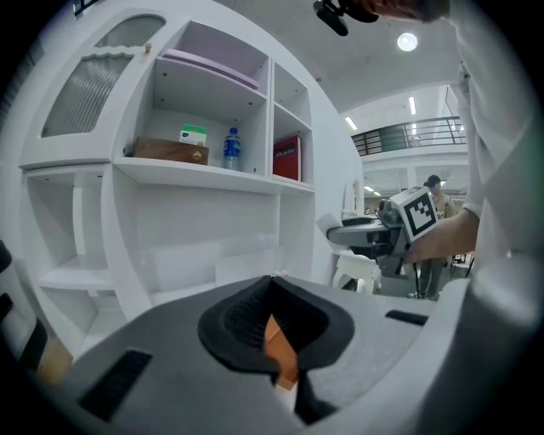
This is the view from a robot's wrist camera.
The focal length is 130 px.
Question: Now find how far the surface at <177, 245> is from the surface at <341, 127>. Reply in plain English.
Answer: Around 211.6 cm, point to point.

Question: Check if the surface at <341, 127> is closer to camera than the surface at <233, 279>. (yes/no)
Answer: no

Question: Guess how far the surface at <252, 272> is from the lens. Reply in plain English.
Answer: 63.2 cm or so.

Question: In terms of distance to the camera, which is greater: the surface at <206, 285> or the surface at <187, 169>? Reply in plain English.
Answer: The surface at <206, 285> lies farther out.

Question: How far does the camera sit from the surface at <177, 245>? Reply in plain English.
Answer: Looks like 47.7 cm.

Question: What's the distance to the surface at <206, 227> from the camera position? Reply in plain English.
Answer: Close to 55.5 cm.

